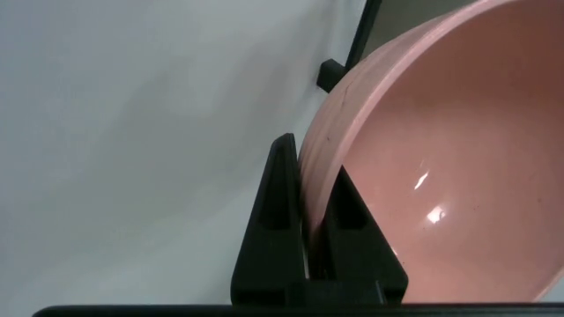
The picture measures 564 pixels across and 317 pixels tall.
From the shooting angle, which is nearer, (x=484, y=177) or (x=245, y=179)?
(x=484, y=177)

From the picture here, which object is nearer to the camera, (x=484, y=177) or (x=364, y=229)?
(x=364, y=229)

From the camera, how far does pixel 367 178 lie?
0.467 feet

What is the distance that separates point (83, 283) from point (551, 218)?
28.4 centimetres

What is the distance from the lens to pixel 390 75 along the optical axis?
0.077 meters

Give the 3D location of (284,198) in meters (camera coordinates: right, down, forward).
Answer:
(0.001, 0.011, 0.090)

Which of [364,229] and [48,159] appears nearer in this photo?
[364,229]

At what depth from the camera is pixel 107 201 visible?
0.171 metres

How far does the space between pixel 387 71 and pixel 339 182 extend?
0.115ft

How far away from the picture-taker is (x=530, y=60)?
11.2 cm

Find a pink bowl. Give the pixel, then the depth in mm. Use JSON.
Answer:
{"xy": [441, 176], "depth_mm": 151}

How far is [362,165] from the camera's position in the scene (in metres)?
0.139

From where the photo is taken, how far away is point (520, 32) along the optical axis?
4.02 inches

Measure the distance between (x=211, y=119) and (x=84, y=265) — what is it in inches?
5.14

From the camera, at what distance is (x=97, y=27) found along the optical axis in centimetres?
10.9

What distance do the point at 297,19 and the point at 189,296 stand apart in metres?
0.350

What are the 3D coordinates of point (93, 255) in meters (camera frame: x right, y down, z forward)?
(-0.125, 0.063, 0.194)

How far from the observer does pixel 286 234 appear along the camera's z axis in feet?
0.254
